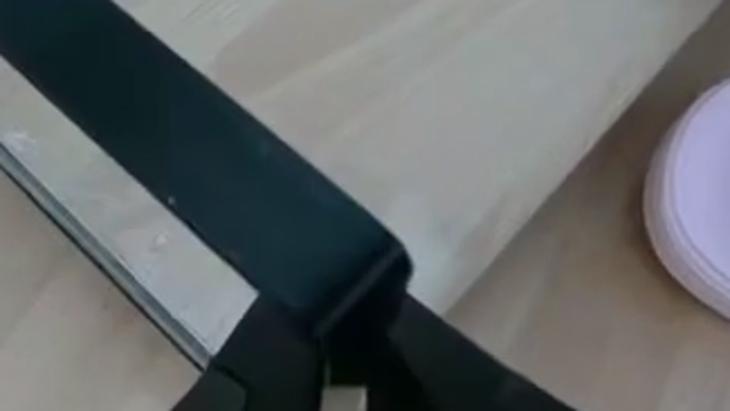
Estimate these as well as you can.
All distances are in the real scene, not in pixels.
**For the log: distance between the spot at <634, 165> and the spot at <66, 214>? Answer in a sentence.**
The distance is about 19.6 centimetres.

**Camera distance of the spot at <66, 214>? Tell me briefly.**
Around 23.3 centimetres.

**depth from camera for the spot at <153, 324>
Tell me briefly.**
Around 22.6 centimetres.

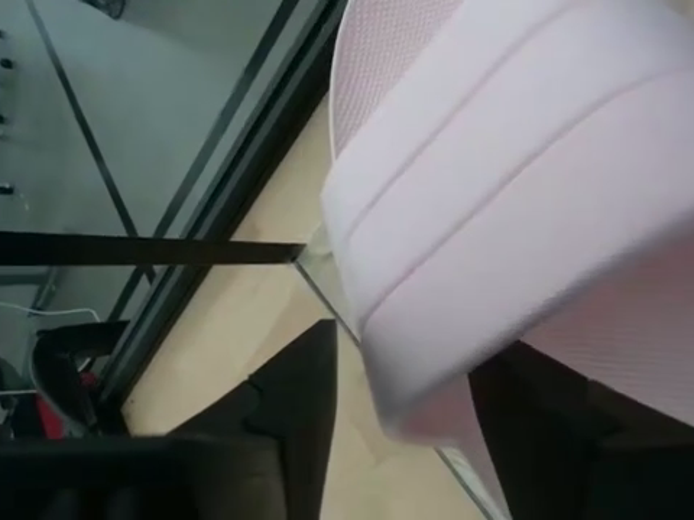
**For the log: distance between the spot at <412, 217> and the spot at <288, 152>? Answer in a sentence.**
The distance is about 17.3 centimetres.

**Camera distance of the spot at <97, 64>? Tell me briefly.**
Around 238.9 centimetres.

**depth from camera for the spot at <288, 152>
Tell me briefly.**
Around 26.6 centimetres.

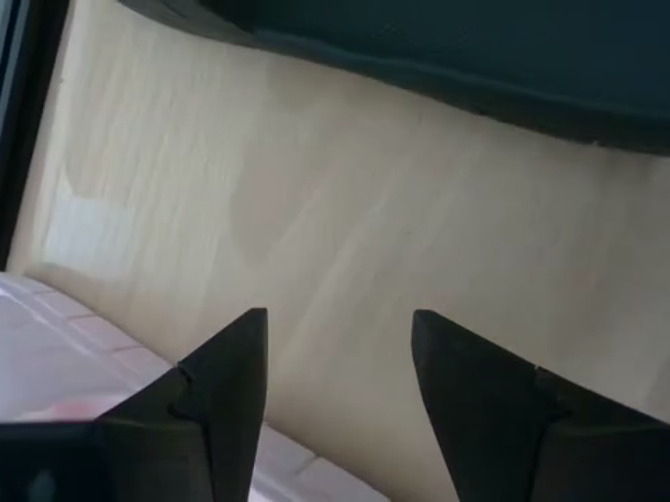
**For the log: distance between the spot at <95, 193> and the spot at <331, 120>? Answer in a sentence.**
The distance is about 13.4 centimetres.

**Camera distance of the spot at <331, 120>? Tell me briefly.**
Around 17.5 centimetres.

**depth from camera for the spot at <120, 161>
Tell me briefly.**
Around 21.7 centimetres.

